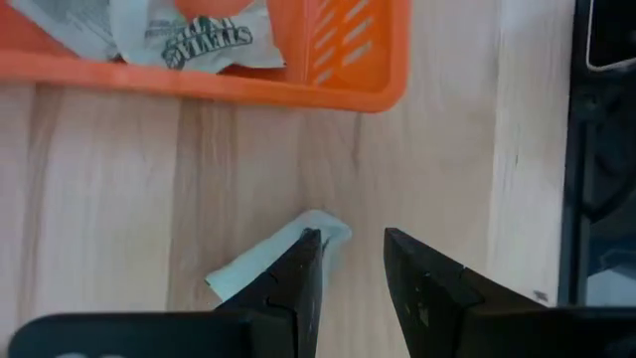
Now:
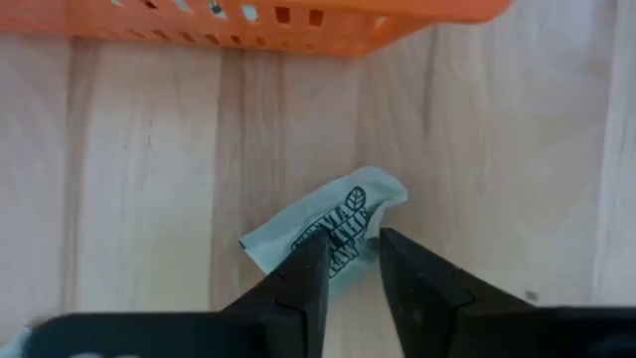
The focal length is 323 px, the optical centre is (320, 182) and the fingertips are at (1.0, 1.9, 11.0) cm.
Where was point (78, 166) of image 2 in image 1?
[38, 195]
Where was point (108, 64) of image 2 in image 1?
[71, 105]
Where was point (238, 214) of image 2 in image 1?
[195, 244]
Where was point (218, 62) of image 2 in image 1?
[176, 108]
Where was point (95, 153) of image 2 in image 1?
[57, 184]
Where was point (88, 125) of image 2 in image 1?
[50, 160]
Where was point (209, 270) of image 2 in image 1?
[166, 296]
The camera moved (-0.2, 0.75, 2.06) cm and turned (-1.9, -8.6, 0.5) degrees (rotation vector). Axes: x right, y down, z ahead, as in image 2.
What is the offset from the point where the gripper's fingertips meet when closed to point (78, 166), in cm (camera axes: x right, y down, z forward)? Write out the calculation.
In image 1: (38, 195)
Lens distortion: small
Corrected for the turn = (38, 195) rotated by (1.9, 8.6, -0.5) degrees = (114, 185)
Parallax in x = 114 − 78 = 36 px
Pixels from centre = 114 − 320 = -206 px
Depth = (focal length × move right − pixels from centre × move ahead) ÷ parallax = (323 × (-0.2) − (-206) × 2.06) ÷ 36 = (-64.6 − (-424.36)) ÷ 36 = 359.76 ÷ 36 = 10.0 cm
Right of the camera = (x − centre x) × depth ÷ focal length = (78 − 320) × 10.0 ÷ 323 = -7.5 cm
Down from the camera = (y − centre y) × depth ÷ focal length = (166 − 182) × 10.0 ÷ 323 = -0.5 cm
Offset = (right, down, depth) − fingertips = (-7.5, -0.5, 10.0) − (1.0, 1.9, 11.0) = (-8.5, -2.4, -1.0) cm
Between the fingers? no
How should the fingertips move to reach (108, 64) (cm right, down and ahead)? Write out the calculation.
In image 1: (71, 105)
Lens distortion: small
Corrected for the turn = (71, 105) rotated by (1.9, 8.6, -0.5) degrees = (139, 103)
Parallax in y = 103 − 64 = 39 px
Pixels from centre = 103 − 182 = -79 px
Depth = (focal length × move down − pixels from centre × move ahead) ÷ parallax = (323 × 0.75 − (-79) × 2.06) ÷ 39 = (242.25 − (-162.74)) ÷ 39 = 404.99 ÷ 39 = 10.4 cm
Right of the camera = (x − centre x) × depth ÷ focal length = (108 − 320) × 10.4 ÷ 323 = -6.8 cm
Down from the camera = (y − centre y) × depth ÷ focal length = (64 − 182) × 10.4 ÷ 323 = -3.8 cm
Offset = (right, down, depth) − fingertips = (-6.8, -3.8, 10.4) − (1.0, 1.9, 11.0) = (-7.8, -5.7, -0.6) cm
Between the fingers? no
